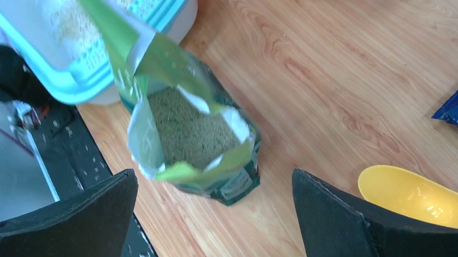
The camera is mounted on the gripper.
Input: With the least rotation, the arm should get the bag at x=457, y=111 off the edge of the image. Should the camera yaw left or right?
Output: Left.
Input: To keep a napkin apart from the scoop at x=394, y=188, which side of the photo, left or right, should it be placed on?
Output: Left.
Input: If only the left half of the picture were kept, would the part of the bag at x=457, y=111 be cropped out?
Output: Yes.
